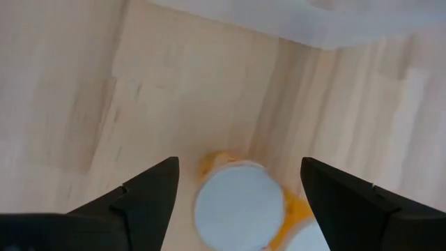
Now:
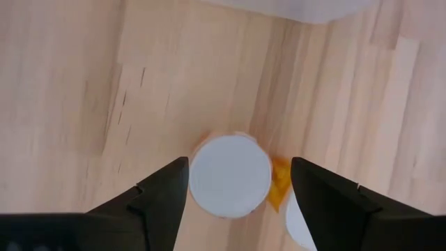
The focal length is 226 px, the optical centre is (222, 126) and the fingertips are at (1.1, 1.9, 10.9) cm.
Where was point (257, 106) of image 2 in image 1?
[258, 130]
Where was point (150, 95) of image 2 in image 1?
[144, 113]
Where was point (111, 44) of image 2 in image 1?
[107, 56]
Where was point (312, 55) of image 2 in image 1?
[319, 81]
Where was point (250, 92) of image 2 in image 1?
[251, 115]
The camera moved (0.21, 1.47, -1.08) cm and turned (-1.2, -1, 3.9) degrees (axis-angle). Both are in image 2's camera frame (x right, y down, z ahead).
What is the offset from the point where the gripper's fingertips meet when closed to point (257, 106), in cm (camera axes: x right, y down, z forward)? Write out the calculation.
In image 1: (258, 130)
Lens distortion: small
With the camera's turn undone = (258, 130) rotated by (1.2, 1, -3.9) degrees = (262, 123)
Disparity in y = 123 - 106 = 17 px
Pixels from centre = 123 - 126 = -3 px
Depth = (focal length * move down - pixels from centre * move ahead) / disparity = (226 * 1.47 - (-3) * (-1.08)) / 17 = (332.22 - 3.24) / 17 = 328.98 / 17 = 19.4 cm
Right of the camera = (x - centre x) * depth / focal length = (257 - 222) * 19.4 / 226 = 3.0 cm
Down from the camera = (y - centre y) * depth / focal length = (106 - 126) * 19.4 / 226 = -1.7 cm
Offset = (right, down, depth) - fingertips = (3.0, -1.7, 19.4) - (1.1, 1.9, 10.9) = (1.9, -3.6, 8.5) cm
Between the fingers? no
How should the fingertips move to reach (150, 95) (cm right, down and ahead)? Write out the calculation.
In image 1: (144, 113)
Lens distortion: small
With the camera's turn undone = (144, 113) rotated by (1.2, 1, -3.9) degrees = (147, 114)
Disparity in y = 114 - 95 = 19 px
Pixels from centre = 114 - 126 = -12 px
Depth = (focal length * move down - pixels from centre * move ahead) / disparity = (226 * 1.47 - (-12) * (-1.08)) / 19 = (332.22 - 12.96) / 19 = 319.26 / 19 = 16.8 cm
Right of the camera = (x - centre x) * depth / focal length = (150 - 222) * 16.8 / 226 = -5.4 cm
Down from the camera = (y - centre y) * depth / focal length = (95 - 126) * 16.8 / 226 = -2.3 cm
Offset = (right, down, depth) - fingertips = (-5.4, -2.3, 16.8) - (1.1, 1.9, 10.9) = (-6.5, -4.2, 5.9) cm
Between the fingers? no
